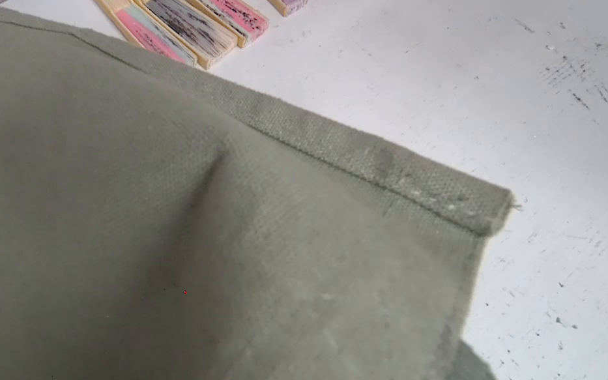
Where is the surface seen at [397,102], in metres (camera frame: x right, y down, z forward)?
(0.076, -0.072, 0.422)

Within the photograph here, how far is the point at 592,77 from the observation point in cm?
46.7

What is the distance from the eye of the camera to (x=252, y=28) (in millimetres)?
426

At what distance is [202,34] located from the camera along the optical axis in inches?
16.28

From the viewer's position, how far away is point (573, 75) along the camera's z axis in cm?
46.5

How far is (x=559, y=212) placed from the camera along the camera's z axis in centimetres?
39.5

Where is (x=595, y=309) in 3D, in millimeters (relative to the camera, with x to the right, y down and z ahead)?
(191, 77, 363)

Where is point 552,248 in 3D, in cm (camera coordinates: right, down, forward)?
(17.3, 4.0, 38.0)

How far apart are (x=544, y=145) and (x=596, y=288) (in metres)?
0.11

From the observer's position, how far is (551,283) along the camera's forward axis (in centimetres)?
36.6

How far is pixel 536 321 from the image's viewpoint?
1.153ft

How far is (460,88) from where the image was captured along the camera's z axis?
17.27 inches

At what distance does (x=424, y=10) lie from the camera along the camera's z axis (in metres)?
0.48

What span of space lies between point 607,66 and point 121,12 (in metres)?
0.45
